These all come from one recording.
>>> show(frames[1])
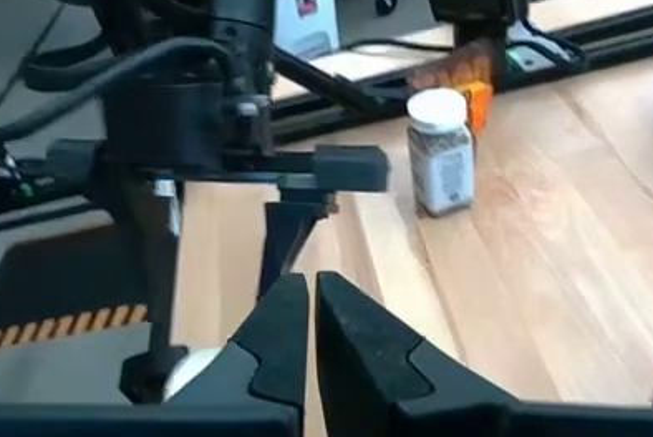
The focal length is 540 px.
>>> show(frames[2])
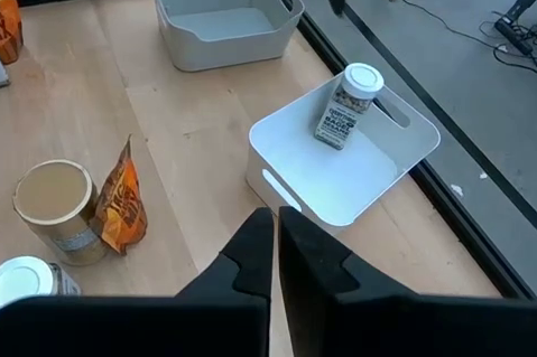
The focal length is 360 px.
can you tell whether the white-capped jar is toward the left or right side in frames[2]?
right
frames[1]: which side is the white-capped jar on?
right
